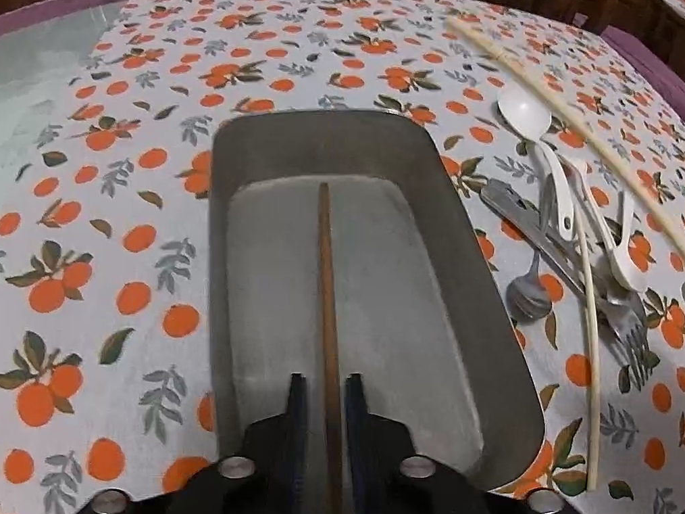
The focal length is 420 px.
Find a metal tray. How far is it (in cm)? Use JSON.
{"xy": [427, 335], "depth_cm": 21.6}
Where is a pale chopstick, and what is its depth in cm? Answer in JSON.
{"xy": [461, 26], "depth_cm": 45.9}
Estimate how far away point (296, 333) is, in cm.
20.9
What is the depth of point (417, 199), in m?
0.251
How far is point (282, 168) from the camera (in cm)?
25.8
